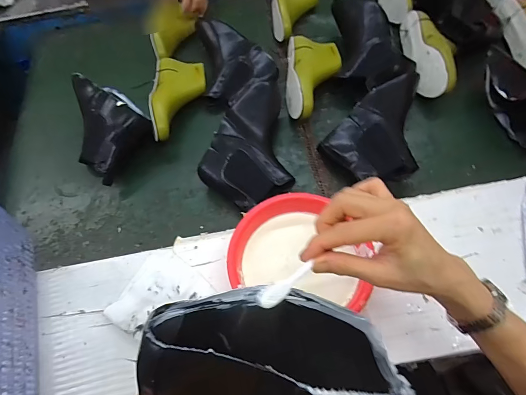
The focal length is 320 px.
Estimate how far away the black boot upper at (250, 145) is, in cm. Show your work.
Edges: (247, 82), (247, 211)
True span ≈ 24.2 cm
Span in pixels = 211 - 82 = 129 px
Distance from the camera = focal length × true span / span in pixels = 320 × 24.2 / 129 = 60.0 cm
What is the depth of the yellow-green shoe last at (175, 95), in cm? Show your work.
Edges: (181, 61), (161, 141)
True span ≈ 17.6 cm
Span in pixels = √((181 - 161)² + (141 - 61)²) = 82 px
Distance from the camera = focal length × true span / span in pixels = 320 × 17.6 / 82 = 68.7 cm
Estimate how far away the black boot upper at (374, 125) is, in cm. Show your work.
Edges: (387, 80), (387, 180)
True span ≈ 18.1 cm
Span in pixels = 180 - 80 = 100 px
Distance from the camera = focal length × true span / span in pixels = 320 × 18.1 / 100 = 57.9 cm
